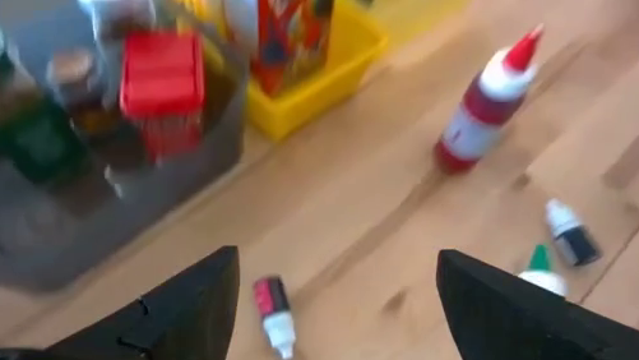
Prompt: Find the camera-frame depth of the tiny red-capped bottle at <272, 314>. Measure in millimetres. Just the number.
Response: 242

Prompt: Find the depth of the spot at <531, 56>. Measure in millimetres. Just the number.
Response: 241

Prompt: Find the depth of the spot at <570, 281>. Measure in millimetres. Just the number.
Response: 288

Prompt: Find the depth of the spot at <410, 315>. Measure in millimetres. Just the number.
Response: 265

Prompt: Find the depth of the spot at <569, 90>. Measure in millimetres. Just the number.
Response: 382

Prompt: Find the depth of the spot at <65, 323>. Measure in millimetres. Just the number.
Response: 243

